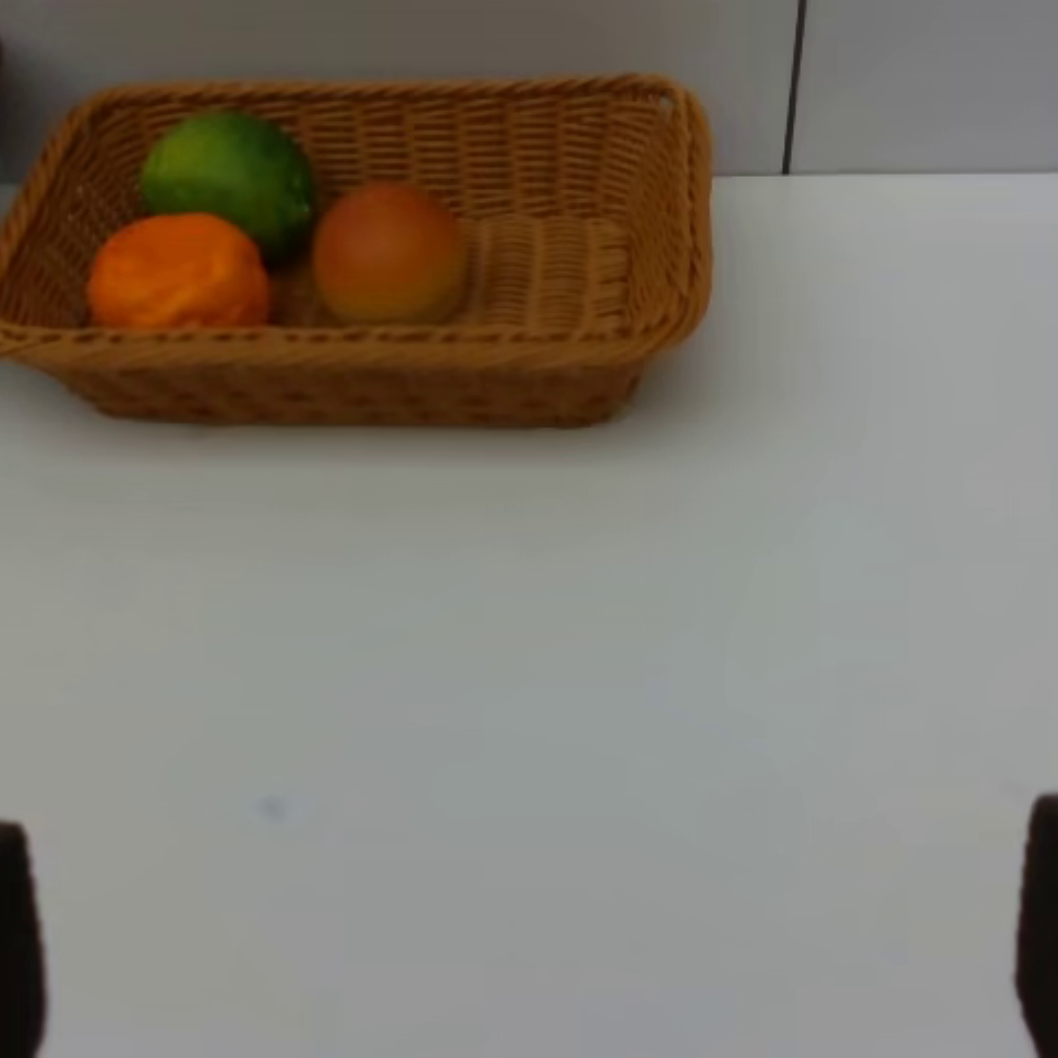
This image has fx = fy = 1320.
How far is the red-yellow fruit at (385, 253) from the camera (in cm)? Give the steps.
Actual size ≈ 6.5 cm
Edges: (314, 253), (466, 253)
Size in the image = 466 - 314 = 152 px
Distance from the camera = focal length * actual size / size in the image = 1320 * 6.5 / 152 = 56.4 cm
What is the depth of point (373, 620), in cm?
49.1
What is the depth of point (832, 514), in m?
0.505
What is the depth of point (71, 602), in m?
0.511
